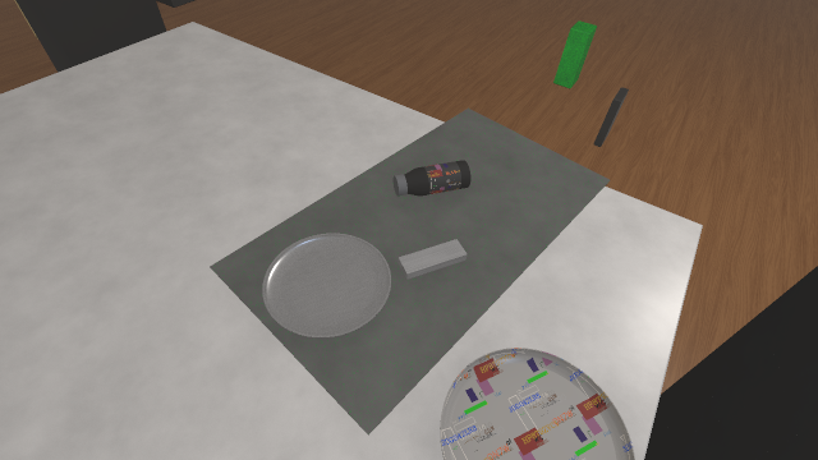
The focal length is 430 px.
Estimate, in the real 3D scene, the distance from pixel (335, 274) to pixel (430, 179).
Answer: About 7.6 inches
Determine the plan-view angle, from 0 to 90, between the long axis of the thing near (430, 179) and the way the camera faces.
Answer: About 70°
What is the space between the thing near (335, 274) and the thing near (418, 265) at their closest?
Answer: About 0.6 inches
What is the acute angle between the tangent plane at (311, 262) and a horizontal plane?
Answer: About 0°
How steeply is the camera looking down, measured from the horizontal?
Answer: About 47°
